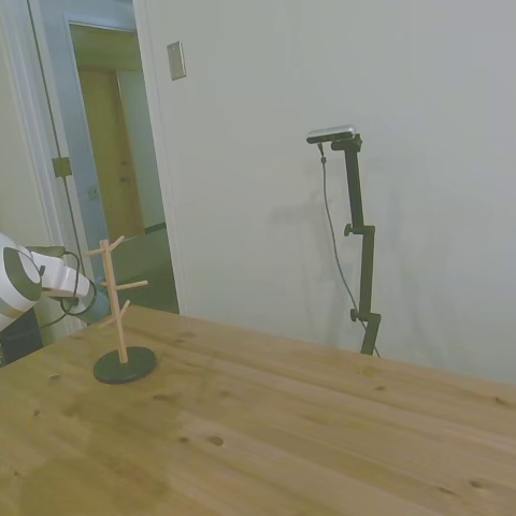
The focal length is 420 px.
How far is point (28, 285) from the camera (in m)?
0.700
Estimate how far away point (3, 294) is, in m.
0.681
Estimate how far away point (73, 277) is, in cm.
84.3
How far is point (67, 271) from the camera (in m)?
0.837
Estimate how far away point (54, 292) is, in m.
0.883
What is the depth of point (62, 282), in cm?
82.8
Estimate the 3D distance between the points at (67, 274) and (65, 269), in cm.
1.2
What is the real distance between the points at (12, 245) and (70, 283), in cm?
13.1
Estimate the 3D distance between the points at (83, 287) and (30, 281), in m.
0.168
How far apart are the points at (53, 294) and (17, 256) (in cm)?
19.1
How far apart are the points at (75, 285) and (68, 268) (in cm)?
3.8
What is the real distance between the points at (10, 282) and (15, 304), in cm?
4.0
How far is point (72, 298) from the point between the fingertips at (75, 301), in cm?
3.3
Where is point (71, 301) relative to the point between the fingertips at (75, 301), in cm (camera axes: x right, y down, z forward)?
0.0, -0.4, -3.5
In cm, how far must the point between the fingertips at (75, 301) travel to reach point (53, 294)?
11.8
